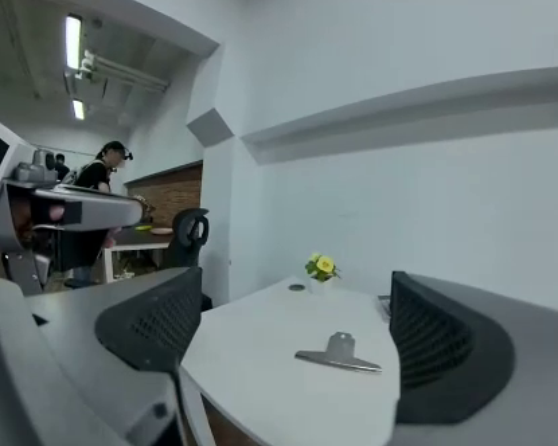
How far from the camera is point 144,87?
2.616 meters

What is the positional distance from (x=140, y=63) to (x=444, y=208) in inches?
166.14

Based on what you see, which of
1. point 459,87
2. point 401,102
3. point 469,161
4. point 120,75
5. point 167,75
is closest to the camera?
point 459,87

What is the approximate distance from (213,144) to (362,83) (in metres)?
1.047

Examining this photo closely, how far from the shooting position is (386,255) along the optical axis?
0.777m

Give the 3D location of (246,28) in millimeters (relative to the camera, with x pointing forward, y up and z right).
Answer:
(1093, 1444, -286)

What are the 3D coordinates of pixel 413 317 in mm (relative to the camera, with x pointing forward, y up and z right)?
(69, -39, 50)

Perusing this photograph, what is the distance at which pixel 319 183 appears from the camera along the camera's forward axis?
96.7 cm

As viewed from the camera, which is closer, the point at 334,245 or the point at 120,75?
the point at 334,245

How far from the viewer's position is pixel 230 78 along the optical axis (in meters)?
1.026

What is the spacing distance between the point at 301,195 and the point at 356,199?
1.000ft

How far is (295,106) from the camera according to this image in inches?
32.98

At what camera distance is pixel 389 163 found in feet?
2.385

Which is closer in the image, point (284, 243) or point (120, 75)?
point (284, 243)

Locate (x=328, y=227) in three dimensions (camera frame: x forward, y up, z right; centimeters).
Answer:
(95.4, -2.7, 23.4)

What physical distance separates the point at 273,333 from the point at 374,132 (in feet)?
2.707

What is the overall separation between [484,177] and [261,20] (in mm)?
1630

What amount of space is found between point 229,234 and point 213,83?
0.919m

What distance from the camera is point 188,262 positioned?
0.720 m

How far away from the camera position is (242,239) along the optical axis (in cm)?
122.7

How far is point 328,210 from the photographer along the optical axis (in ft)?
3.100

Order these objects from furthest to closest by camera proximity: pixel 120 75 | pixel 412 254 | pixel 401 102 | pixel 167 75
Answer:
pixel 167 75, pixel 120 75, pixel 412 254, pixel 401 102

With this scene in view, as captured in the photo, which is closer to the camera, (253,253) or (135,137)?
(253,253)
